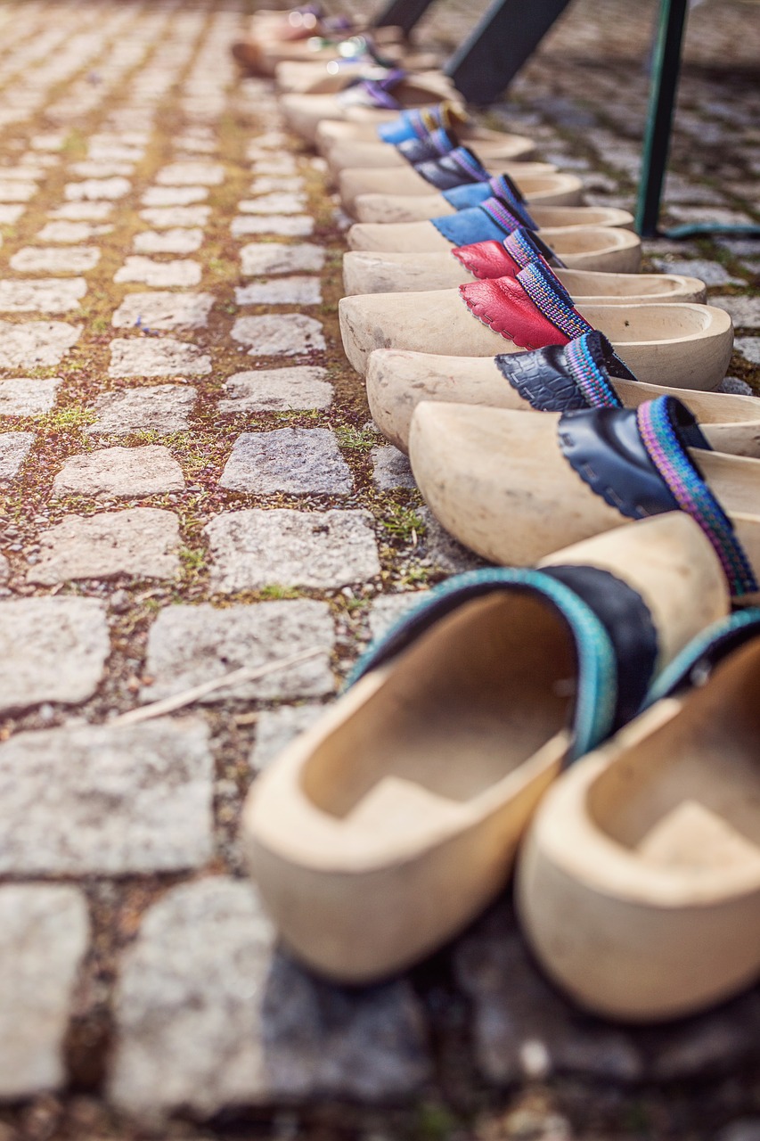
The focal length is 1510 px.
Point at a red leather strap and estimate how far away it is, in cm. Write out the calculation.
Location: (510, 313)
Edge pixels: (460, 285), (566, 343)
Apparent span = √((566 − 460)² + (343 − 285)²) = 121 px
True span ≈ 6.8 cm
Distance from the camera = focal length × true span ÷ apparent span = 1510 × 6.8 ÷ 121 = 84.9 cm
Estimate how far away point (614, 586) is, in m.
0.597
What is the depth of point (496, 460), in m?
0.699
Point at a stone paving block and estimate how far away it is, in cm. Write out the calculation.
Location: (249, 1015)
Edge pixels: (118, 984), (429, 1063)
Apparent span = √((429 − 118)² + (1063 − 984)²) = 321 px
True span ≈ 11.0 cm
Distance from the camera = focal length × true span ÷ apparent span = 1510 × 11.0 ÷ 321 = 51.7 cm
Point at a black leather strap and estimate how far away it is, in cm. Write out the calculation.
Location: (620, 630)
Edge pixels: (589, 566), (641, 706)
Apparent span = √((641 − 589)² + (706 − 566)²) = 149 px
True span ≈ 5.8 cm
Distance from the camera = focal length × true span ÷ apparent span = 1510 × 5.8 ÷ 149 = 58.8 cm
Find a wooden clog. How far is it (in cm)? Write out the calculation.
Location: (464, 742)
Edge pixels: (277, 924), (688, 522)
Apparent span = √((688 − 277)² + (924 − 522)²) = 575 px
True span ≈ 21.7 cm
Distance from the camera = focal length × true span ÷ apparent span = 1510 × 21.7 ÷ 575 = 57.0 cm
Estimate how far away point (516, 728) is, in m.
0.594
